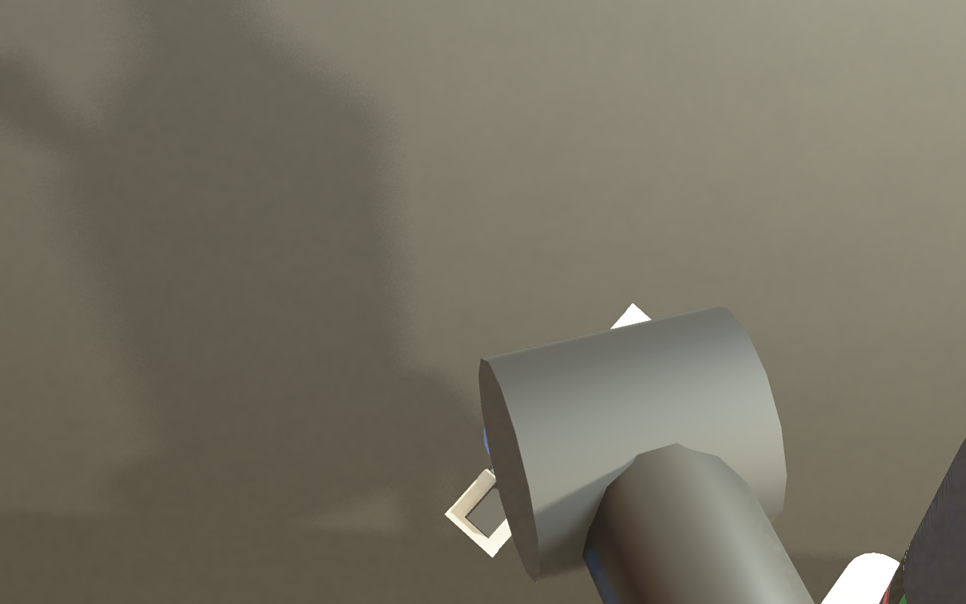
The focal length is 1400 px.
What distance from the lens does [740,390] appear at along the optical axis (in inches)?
13.53

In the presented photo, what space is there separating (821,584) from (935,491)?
0.230m

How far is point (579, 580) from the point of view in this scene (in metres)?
1.561

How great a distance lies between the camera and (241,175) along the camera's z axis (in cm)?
104.2

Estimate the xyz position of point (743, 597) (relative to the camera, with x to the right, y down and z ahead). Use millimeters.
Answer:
(58, 66, 311)

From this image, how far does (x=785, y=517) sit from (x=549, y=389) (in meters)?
1.126

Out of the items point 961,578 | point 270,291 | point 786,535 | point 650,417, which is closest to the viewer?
point 650,417

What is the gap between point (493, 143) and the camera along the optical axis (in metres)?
0.996

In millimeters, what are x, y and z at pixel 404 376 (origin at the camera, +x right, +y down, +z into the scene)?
(-70, 66, 1248)

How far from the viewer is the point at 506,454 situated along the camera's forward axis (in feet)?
1.181

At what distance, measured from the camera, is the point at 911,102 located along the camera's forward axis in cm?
93.7

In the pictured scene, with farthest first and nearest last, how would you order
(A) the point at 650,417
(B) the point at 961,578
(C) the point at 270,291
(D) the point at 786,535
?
(D) the point at 786,535 > (C) the point at 270,291 > (B) the point at 961,578 > (A) the point at 650,417

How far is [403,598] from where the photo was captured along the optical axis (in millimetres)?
1631

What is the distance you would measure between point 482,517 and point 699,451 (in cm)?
21.6

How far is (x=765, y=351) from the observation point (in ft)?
3.874

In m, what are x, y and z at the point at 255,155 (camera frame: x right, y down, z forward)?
(-0.167, -0.107, 1.023)

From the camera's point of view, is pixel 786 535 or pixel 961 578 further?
pixel 786 535

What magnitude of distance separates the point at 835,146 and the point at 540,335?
318 millimetres

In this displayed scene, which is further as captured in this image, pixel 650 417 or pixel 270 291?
pixel 270 291

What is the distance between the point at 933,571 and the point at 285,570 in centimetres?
115.3

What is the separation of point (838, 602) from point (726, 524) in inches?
17.05

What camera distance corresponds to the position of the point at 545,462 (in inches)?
13.20

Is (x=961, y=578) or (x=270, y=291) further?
(x=270, y=291)
